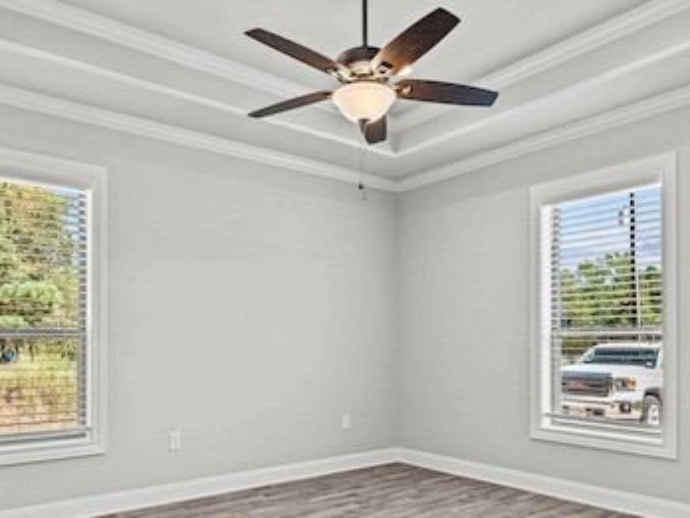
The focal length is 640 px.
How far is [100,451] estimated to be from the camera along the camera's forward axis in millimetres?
4356

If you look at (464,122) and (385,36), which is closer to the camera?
(385,36)

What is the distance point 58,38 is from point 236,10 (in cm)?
106

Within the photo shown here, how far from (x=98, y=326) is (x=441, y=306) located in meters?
3.02

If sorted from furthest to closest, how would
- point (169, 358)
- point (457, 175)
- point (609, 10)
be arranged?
point (457, 175)
point (169, 358)
point (609, 10)

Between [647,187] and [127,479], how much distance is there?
4.23 m

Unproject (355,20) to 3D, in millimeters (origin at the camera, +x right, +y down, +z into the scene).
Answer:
(65, -1428, 4006)

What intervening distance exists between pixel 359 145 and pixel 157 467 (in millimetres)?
3029

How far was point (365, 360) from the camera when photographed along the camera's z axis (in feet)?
20.0

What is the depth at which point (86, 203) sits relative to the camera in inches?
179

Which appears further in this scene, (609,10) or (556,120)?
(556,120)

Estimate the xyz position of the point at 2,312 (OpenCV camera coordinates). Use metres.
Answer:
(-2.21, 0.35, 4.13)

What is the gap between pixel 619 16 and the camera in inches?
156

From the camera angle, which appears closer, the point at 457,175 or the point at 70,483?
the point at 70,483

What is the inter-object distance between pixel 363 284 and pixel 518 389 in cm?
177

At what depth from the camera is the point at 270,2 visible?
3791 mm

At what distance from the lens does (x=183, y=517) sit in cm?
426

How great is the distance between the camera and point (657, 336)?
4.40 m

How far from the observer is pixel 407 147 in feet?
18.3

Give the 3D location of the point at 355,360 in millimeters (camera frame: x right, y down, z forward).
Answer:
(103, 965, 6013)

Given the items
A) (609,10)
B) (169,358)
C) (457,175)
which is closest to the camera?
(609,10)

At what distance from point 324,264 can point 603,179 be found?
244 cm

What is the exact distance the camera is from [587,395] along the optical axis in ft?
15.7
